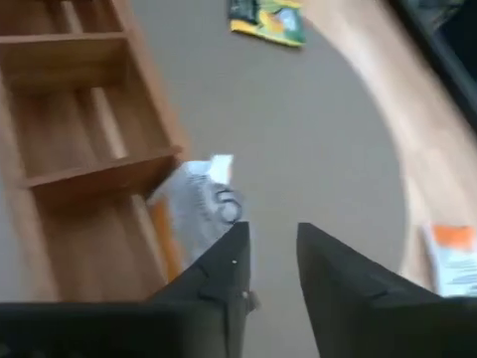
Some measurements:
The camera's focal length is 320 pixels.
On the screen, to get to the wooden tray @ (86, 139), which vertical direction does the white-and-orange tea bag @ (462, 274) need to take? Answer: up
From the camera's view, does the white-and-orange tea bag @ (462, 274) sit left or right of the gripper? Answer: right
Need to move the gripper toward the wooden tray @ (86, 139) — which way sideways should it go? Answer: left
